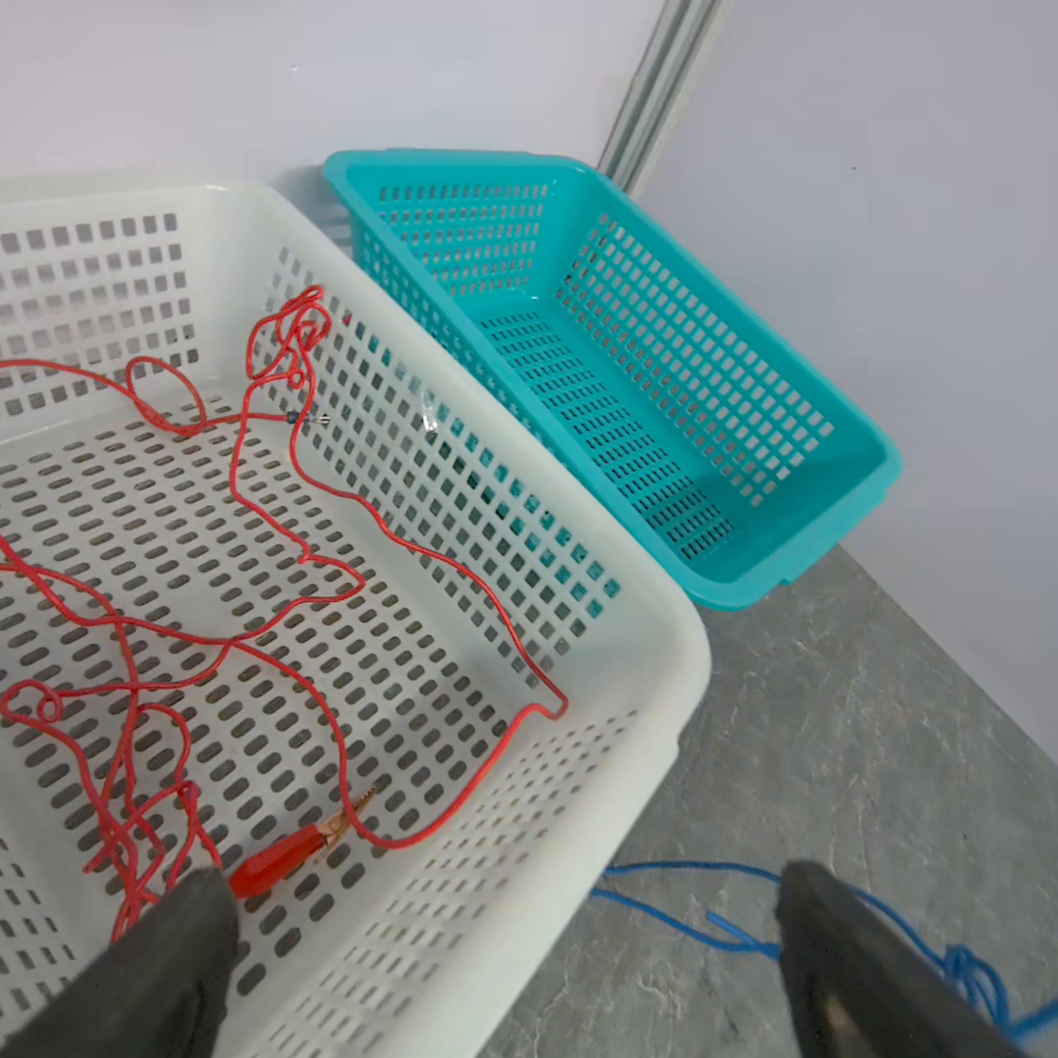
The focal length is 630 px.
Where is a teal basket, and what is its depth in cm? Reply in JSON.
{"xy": [708, 435], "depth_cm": 50.0}
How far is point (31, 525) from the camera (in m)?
0.29
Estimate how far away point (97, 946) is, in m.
0.22
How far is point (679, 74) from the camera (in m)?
0.54
